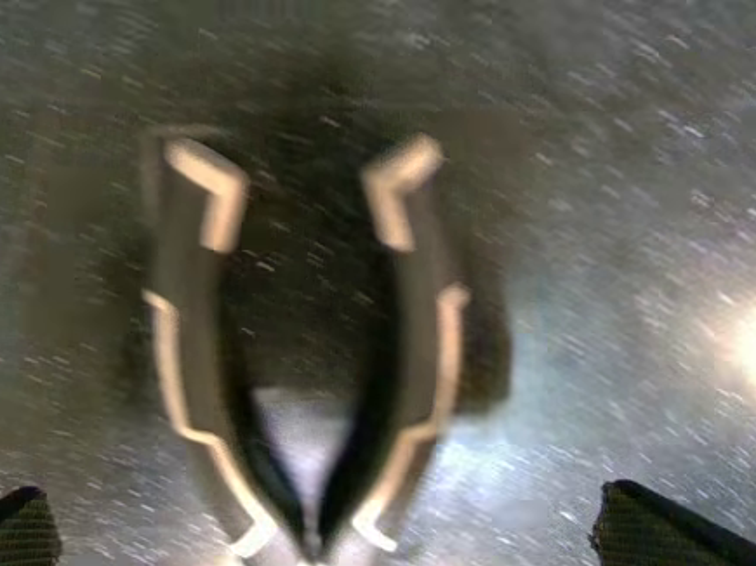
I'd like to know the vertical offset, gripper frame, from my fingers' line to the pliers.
down: 1.7 centimetres
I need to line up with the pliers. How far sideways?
left: 0.6 centimetres
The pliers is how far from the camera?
~11.3 centimetres
